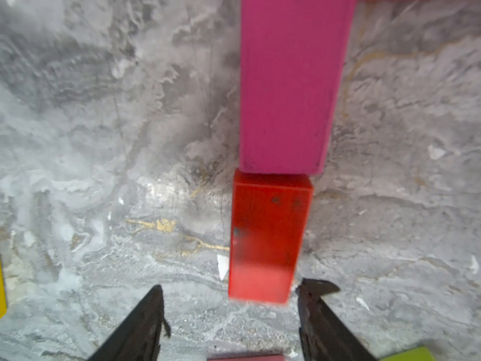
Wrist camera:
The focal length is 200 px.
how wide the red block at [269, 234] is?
2.8 cm.
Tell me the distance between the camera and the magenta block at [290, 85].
5.8 cm.
